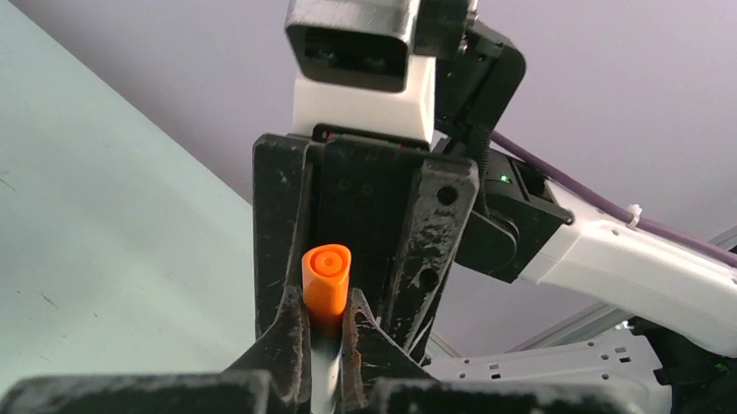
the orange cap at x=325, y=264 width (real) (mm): 11
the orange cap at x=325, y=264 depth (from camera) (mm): 112
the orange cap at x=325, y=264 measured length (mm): 25
